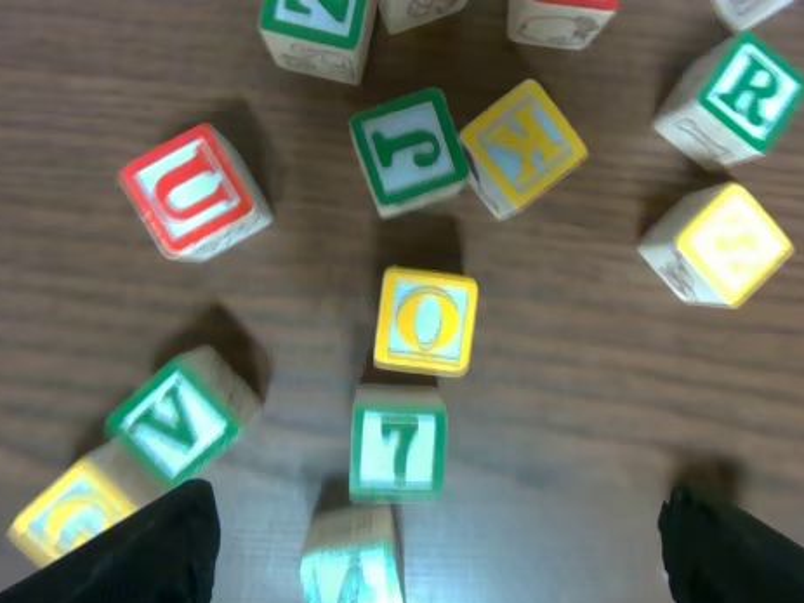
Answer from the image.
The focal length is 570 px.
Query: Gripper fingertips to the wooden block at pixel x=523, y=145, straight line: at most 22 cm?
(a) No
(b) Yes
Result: b
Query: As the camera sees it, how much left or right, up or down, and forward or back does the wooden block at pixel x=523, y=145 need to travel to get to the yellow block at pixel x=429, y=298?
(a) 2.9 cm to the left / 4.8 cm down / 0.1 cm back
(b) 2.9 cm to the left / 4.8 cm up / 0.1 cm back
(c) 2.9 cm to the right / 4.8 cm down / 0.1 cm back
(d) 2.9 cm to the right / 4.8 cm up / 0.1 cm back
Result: a
